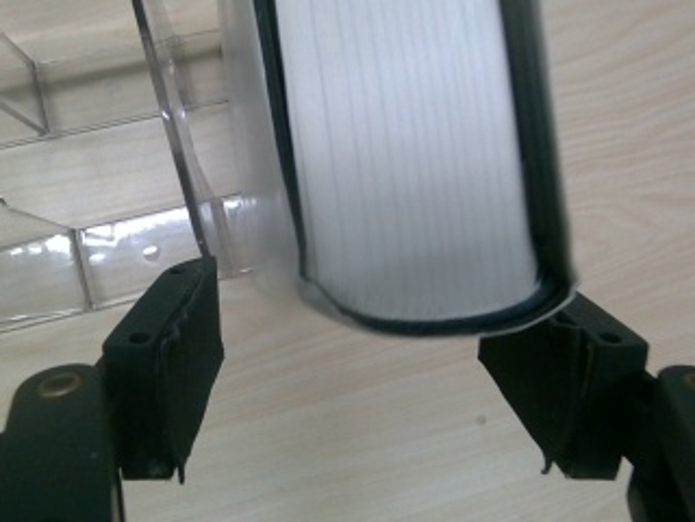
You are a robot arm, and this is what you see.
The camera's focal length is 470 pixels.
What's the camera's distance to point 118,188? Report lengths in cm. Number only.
25.6
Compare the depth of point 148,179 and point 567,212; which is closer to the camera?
point 148,179
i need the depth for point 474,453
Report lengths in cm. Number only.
29.5
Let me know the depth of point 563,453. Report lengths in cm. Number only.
7.9
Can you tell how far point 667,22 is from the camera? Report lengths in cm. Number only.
32.8
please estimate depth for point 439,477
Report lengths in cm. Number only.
29.1
